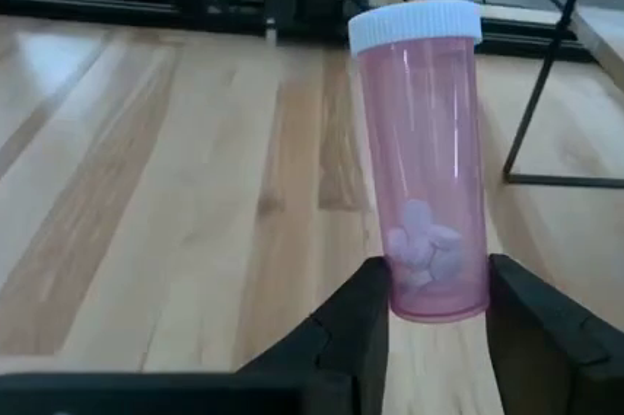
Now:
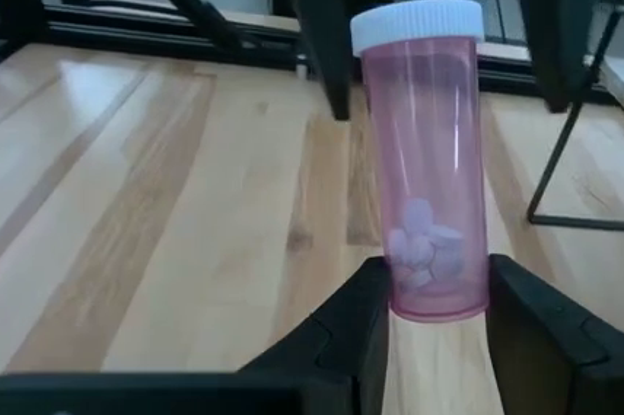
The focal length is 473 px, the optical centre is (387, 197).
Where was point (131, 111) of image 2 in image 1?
[93, 82]
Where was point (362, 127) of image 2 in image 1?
[334, 91]
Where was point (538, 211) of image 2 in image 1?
[514, 170]
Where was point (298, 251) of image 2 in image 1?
[268, 218]
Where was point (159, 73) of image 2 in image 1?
[122, 42]
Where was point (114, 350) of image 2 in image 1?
[78, 324]
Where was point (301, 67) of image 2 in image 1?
[270, 32]
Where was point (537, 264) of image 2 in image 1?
[514, 226]
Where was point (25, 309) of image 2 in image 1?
out of view
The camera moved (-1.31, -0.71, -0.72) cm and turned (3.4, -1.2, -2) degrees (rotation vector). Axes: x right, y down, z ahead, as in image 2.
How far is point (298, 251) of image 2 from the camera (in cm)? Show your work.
Match in image 1: (268, 218)
Lens distortion: small
With the camera's turn undone = (268, 218) rotated by (-3.4, 1.2, 2) degrees = (277, 242)
Parallax in x = 277 − 298 = -21 px
Pixels from centre = 277 − 387 = -110 px
Depth = (focal length × move right − pixels from centre × move ahead) ÷ parallax = (473 × (-1.31) − (-110) × (-0.72)) ÷ (-21) = (-619.63 − 79.2) ÷ (-21) = -698.83 ÷ (-21) = 33.3 cm
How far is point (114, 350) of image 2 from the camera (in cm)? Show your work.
Match in image 1: (78, 324)
Lens distortion: small
With the camera's turn undone = (78, 324) rotated by (-3.4, 1.2, 2) degrees = (82, 342)
Parallax in x = 82 − 114 = -32 px
Pixels from centre = 82 − 387 = -305 px
Depth = (focal length × move right − pixels from centre × move ahead) ÷ parallax = (473 × (-1.31) − (-305) × (-0.72)) ÷ (-32) = (-619.63 − 219.6) ÷ (-32) = -839.23 ÷ (-32) = 26.2 cm
